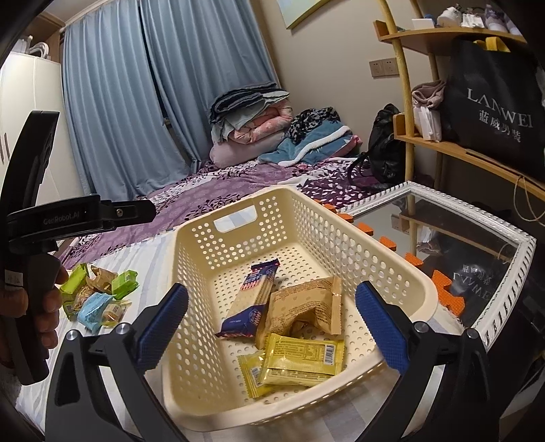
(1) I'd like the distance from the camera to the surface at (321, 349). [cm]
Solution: 17.0 cm or so.
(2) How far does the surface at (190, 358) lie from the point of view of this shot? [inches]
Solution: I'd say 5.4 in.
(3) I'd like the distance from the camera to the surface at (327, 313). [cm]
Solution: Roughly 18.8 cm.
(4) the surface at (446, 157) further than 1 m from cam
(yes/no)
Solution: no
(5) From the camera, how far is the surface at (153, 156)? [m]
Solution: 1.381 m or so.
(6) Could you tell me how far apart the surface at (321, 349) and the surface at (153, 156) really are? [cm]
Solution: Best guess: 167.6 cm.
